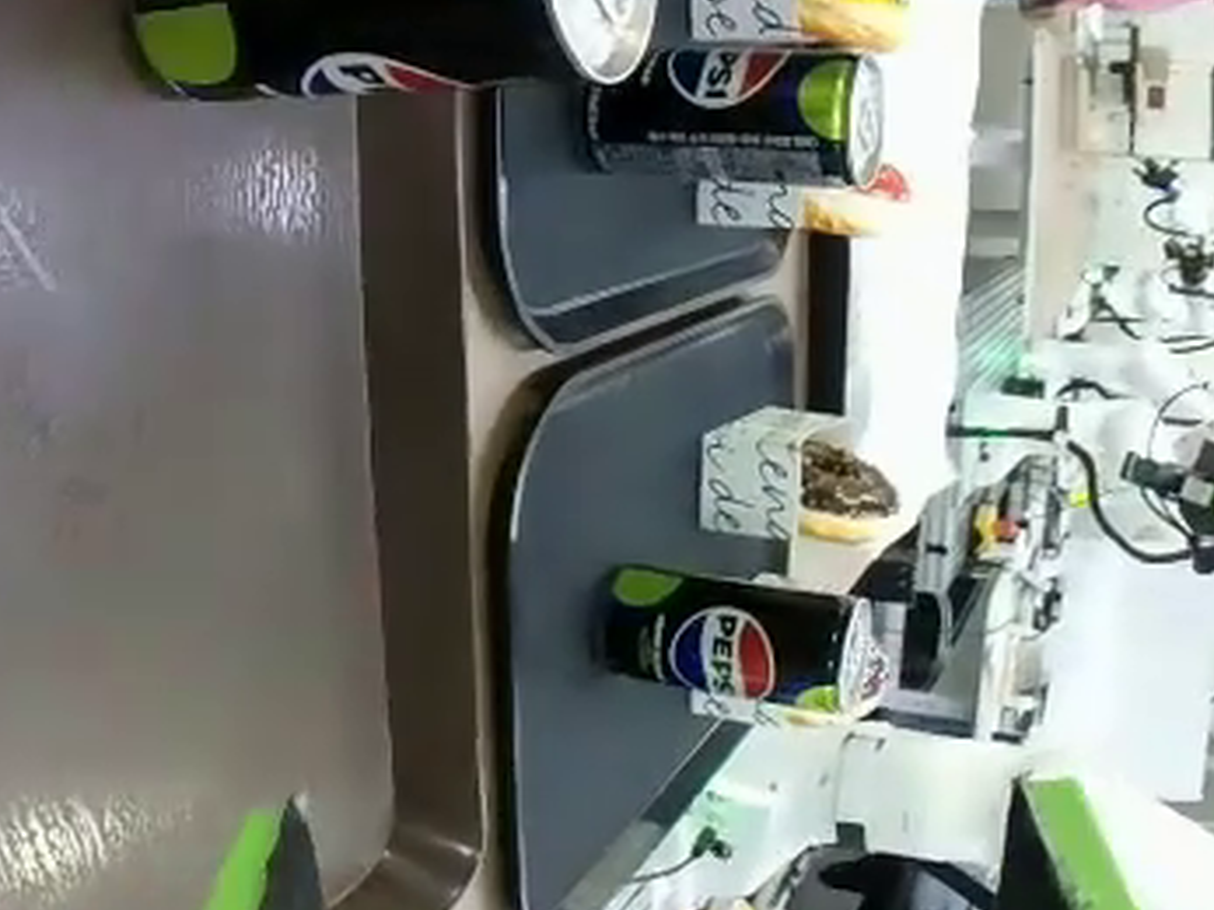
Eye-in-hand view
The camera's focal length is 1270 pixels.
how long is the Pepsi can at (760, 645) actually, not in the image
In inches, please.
Probably 4.6 in.
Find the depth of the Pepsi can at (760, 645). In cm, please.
The Pepsi can at (760, 645) sits about 52.3 cm away.
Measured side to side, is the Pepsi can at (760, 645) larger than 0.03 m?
Yes.
